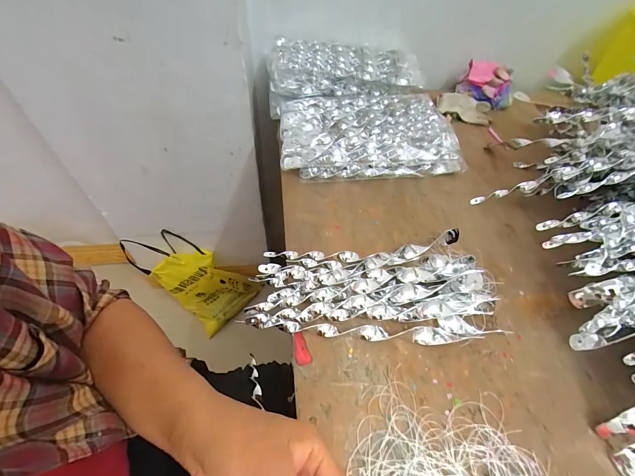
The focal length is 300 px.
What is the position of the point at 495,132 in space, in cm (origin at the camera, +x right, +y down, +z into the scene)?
(42.6, -25.3, 72.0)

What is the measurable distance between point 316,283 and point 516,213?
15.55 inches

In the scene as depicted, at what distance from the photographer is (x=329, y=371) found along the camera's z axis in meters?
0.336

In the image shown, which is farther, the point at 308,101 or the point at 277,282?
the point at 308,101

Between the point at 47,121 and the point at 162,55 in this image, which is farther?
the point at 47,121

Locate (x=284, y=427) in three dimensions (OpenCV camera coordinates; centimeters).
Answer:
(-2.3, 13.2, 20.9)

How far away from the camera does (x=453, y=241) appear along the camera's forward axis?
0.459 m

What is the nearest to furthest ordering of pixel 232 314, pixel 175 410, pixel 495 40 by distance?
1. pixel 175 410
2. pixel 495 40
3. pixel 232 314

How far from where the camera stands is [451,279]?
0.378 metres

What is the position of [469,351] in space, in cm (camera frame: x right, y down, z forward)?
(18.2, 13.6, 36.0)

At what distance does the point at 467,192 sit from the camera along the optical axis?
548mm

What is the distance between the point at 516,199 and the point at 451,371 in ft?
1.199

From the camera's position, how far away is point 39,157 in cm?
67.7

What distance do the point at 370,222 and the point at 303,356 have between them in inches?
9.33

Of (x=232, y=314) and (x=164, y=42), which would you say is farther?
(x=232, y=314)

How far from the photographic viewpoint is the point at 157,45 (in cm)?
52.4

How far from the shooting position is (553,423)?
32.3 cm

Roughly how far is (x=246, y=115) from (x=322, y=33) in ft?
0.923

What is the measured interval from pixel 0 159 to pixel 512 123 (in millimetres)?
1213

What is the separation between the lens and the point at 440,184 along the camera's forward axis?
1.797 ft

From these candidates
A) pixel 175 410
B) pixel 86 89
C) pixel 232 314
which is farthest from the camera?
pixel 232 314

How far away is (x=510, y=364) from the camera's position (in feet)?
1.169

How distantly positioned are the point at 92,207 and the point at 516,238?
97.8cm
